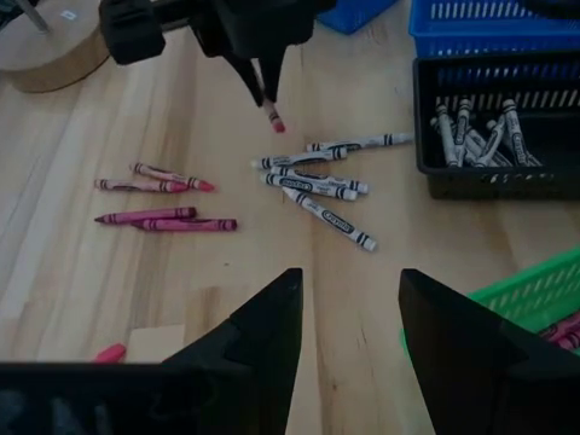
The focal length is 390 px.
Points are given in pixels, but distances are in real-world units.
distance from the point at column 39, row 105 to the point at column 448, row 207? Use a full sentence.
The 3D distance between the point at column 39, row 105 and the point at column 448, row 207 comes to 45.1 centimeters.

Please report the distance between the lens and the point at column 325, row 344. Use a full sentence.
The distance from the camera to the point at column 325, row 344 is 25.0 centimeters.

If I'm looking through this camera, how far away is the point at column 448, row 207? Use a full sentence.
The point at column 448, row 207 has a depth from the camera of 28.2 centimeters.

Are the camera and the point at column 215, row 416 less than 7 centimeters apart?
Yes.

